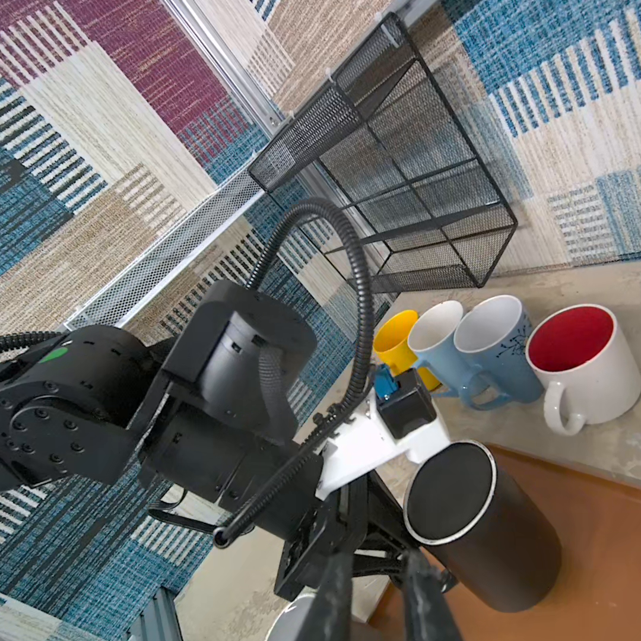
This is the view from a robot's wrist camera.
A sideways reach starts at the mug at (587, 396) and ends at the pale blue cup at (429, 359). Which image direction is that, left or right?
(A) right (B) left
B
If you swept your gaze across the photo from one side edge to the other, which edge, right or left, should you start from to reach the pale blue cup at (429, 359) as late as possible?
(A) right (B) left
B
